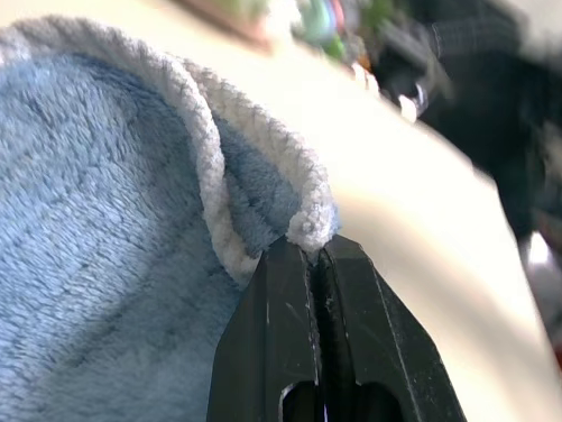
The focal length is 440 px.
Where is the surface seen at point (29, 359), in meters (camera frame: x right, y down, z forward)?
(-0.048, 0.028, 0.082)

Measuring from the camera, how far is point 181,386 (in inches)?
3.42

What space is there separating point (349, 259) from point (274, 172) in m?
0.029

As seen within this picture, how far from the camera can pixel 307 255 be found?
3.33 inches

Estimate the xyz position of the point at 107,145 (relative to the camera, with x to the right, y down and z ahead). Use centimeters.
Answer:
(-4.1, -1.5, 10.1)

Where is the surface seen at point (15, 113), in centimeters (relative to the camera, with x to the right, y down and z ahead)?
(-5.7, -2.1, 9.2)

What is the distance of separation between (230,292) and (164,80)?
0.165 feet

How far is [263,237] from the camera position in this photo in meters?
0.101

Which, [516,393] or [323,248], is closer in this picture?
[323,248]

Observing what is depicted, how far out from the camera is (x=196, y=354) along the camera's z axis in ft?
0.303

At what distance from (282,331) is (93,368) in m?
0.046

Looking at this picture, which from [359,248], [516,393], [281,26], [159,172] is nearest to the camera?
[359,248]

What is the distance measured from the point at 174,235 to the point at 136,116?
0.030 m

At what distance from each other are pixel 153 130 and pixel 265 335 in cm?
6.2

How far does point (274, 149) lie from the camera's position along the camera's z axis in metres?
0.098

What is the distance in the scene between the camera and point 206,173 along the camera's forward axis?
9.7 cm

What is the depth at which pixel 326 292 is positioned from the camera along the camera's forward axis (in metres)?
0.075

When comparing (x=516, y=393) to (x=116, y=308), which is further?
(x=516, y=393)

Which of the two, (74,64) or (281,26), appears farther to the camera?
(281,26)

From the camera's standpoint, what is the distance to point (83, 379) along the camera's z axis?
84 mm

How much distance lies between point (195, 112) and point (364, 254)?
4.7 cm

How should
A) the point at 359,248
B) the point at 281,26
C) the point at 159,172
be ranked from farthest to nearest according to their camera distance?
1. the point at 281,26
2. the point at 159,172
3. the point at 359,248

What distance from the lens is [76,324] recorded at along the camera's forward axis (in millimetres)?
89
